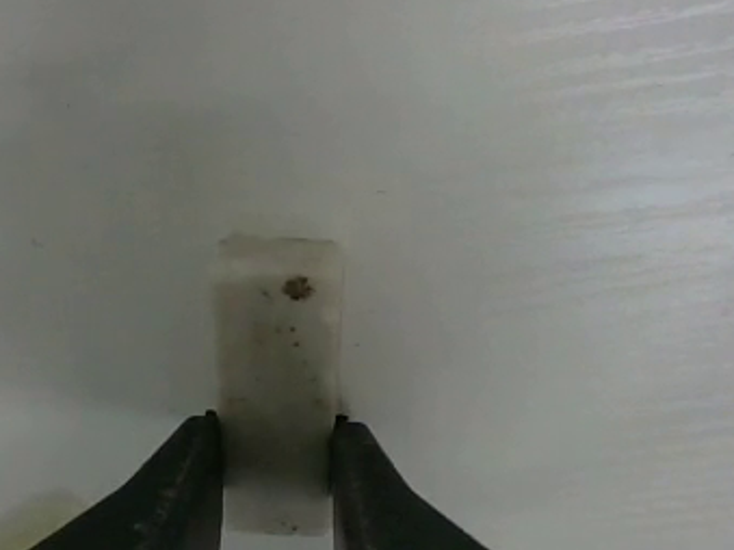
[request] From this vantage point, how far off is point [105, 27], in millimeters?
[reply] about 125 mm
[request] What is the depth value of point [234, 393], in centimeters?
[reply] about 13.9 cm
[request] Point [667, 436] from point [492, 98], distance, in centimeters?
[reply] about 6.9 cm
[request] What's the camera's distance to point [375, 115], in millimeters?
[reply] about 129 mm
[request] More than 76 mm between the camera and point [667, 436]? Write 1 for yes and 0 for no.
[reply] 1
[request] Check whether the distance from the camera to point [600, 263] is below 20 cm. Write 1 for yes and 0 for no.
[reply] 1
